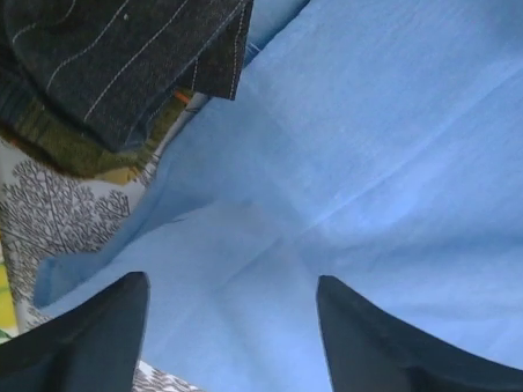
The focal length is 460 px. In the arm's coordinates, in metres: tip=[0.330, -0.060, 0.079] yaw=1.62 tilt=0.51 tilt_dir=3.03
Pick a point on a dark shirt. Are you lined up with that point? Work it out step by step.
Dark shirt: pixel (105, 20)
Where the gripper would land: (220, 220)
Offset right in the image ~ -0.029 m
Offset up in the image ~ 0.079 m
Image right, in the arm's axes = (cos(yaw), sin(yaw)) = (cos(1.62), sin(1.62)) = (-0.049, 0.999)
Image up, in the arm's axes = (-sin(yaw), cos(yaw)) = (-0.999, -0.049)
Move = offset right * image right + offset up * image up = -0.029 * (-0.049, 0.999) + 0.079 * (-0.999, -0.049) = (-0.077, -0.033) m
Goal = tip + move = (0.330, -0.060) + (-0.077, -0.033) = (0.253, -0.093) m
Distance to move = sqrt((-0.077)**2 + (-0.033)**2) = 0.084 m
Lined up (within 0.02 m)? 0.084 >= 0.02, so no
